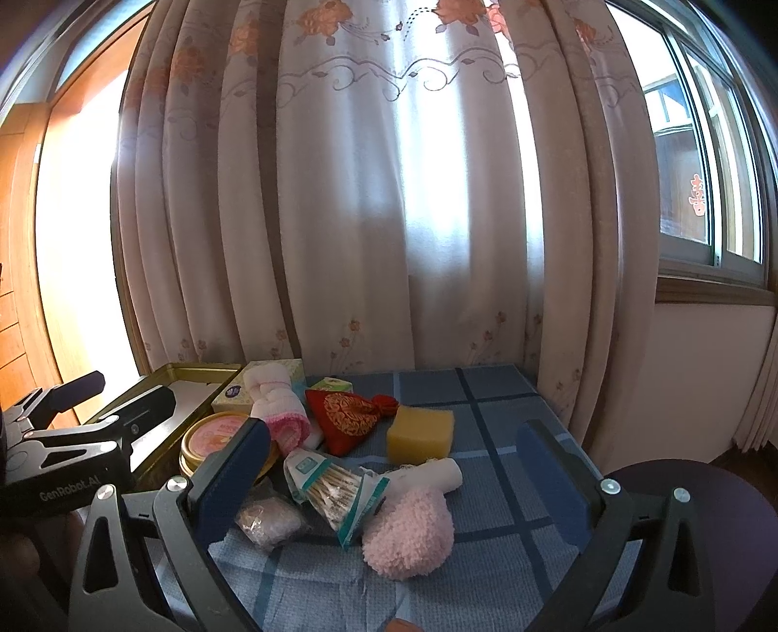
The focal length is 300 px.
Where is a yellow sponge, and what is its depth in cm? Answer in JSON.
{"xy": [419, 435], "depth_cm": 27.8}
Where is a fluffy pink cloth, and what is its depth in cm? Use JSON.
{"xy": [409, 538], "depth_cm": 16.3}
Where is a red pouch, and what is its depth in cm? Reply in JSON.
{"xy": [346, 417], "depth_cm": 31.5}
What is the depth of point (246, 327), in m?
0.468
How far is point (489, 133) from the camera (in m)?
0.342
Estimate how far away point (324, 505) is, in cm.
20.1
